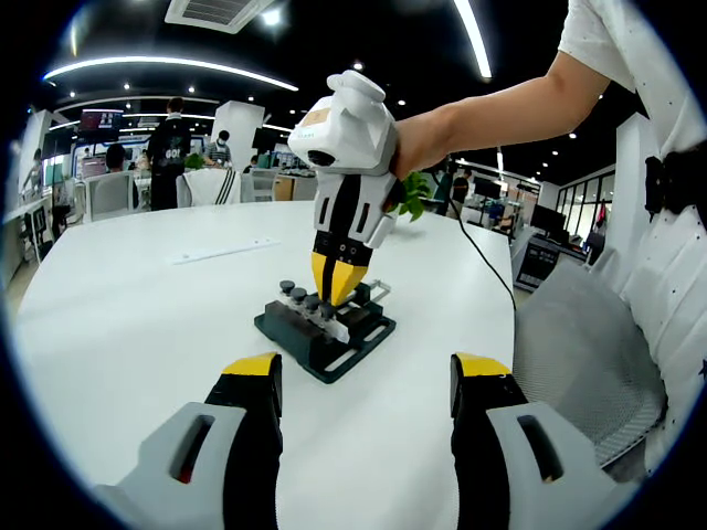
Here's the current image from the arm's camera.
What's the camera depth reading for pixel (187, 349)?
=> 198 mm.
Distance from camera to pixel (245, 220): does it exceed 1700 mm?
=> No.
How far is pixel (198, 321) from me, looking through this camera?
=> 247 mm.
